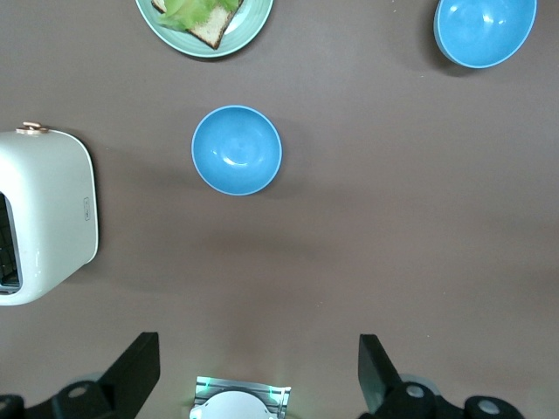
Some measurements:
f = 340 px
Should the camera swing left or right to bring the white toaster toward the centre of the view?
left
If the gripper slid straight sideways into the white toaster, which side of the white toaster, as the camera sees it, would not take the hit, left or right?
left
